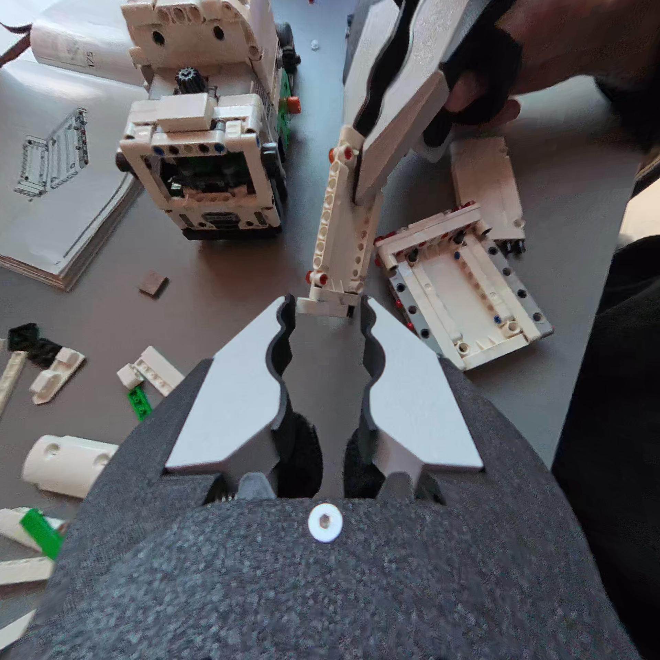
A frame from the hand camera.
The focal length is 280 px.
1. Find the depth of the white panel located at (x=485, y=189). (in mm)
about 200 millimeters
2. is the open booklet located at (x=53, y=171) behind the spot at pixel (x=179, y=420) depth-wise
yes
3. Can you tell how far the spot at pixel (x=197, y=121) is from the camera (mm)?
about 136 millimeters
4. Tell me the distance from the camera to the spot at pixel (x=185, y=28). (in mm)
about 141 millimeters
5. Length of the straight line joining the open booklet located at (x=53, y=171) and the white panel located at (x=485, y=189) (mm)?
about 346 millimeters
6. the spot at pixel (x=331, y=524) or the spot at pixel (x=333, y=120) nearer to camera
the spot at pixel (x=331, y=524)
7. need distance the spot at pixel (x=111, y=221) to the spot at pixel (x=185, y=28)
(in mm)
about 141 millimeters
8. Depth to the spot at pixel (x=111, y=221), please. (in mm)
about 217 millimeters
